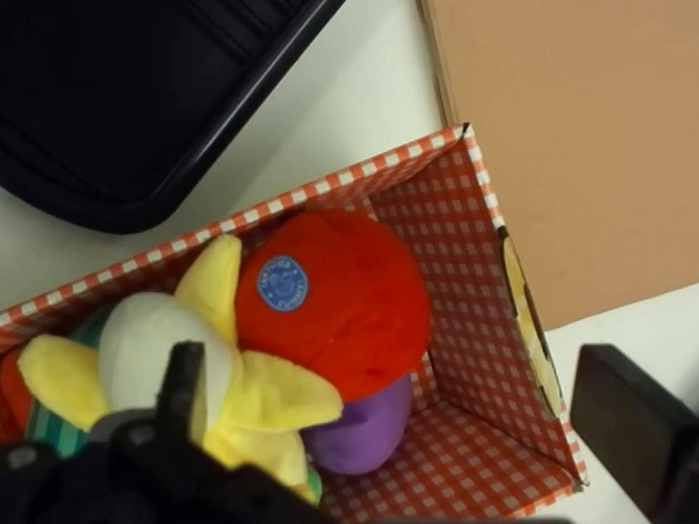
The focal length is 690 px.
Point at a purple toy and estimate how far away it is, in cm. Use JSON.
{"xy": [352, 443], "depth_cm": 32.8}
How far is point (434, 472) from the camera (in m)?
0.35
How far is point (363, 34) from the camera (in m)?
0.37
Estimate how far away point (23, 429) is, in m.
0.33
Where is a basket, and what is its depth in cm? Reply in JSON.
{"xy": [486, 462], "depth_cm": 34.1}
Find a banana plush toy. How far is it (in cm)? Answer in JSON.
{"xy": [269, 397], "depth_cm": 24.9}
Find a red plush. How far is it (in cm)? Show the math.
Pixel: (331, 301)
Edges: (251, 254), (427, 345)
Size in pixels = √((427 - 251)² + (345 - 254)²) = 198 px
Real size ≈ 7.9 cm
Depth = focal length × real size / size in pixels = 690 × 7.9 / 198 = 27.5 cm
